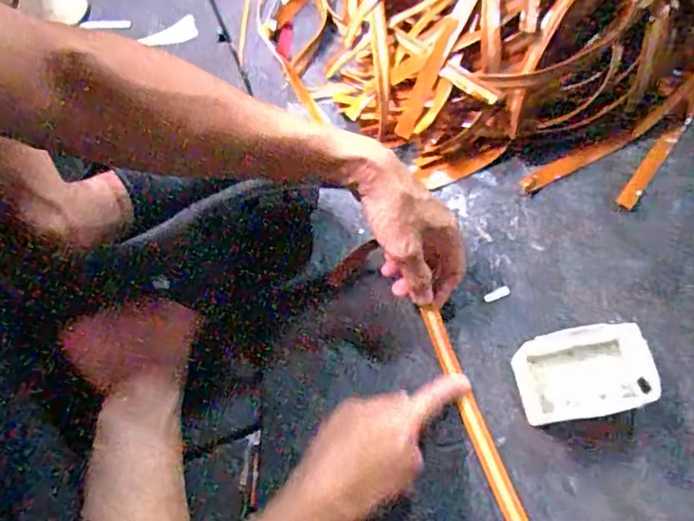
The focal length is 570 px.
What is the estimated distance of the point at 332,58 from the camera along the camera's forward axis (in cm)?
63.4

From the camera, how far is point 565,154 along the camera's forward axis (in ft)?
1.818

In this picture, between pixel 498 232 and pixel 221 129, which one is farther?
pixel 498 232

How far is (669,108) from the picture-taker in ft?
1.805

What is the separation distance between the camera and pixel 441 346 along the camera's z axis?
1.650ft

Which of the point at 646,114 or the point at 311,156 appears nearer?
the point at 311,156

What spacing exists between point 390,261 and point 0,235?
11.79 inches

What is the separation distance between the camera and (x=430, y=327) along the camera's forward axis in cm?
50.3

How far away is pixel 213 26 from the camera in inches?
26.36

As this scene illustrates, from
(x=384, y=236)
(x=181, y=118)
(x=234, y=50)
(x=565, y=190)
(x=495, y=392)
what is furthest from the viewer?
(x=234, y=50)

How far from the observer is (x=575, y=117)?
537 millimetres

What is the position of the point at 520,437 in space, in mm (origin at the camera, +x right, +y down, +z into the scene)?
(148, 151, 484)

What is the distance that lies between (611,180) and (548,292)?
12.8 cm

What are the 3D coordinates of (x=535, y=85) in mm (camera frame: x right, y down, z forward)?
(170, -159, 506)

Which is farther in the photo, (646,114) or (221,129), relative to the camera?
(646,114)

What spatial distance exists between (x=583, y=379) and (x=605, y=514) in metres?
0.106

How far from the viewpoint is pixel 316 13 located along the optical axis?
67.4cm

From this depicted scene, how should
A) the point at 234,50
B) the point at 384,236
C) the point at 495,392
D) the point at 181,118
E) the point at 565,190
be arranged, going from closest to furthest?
the point at 181,118, the point at 384,236, the point at 495,392, the point at 565,190, the point at 234,50

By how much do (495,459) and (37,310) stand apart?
384 mm

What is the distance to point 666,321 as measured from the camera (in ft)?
1.644

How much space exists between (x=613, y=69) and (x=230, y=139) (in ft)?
1.185

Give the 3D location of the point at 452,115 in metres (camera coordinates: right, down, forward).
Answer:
(0.104, -0.142, 0.550)

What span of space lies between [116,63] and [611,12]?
429 millimetres
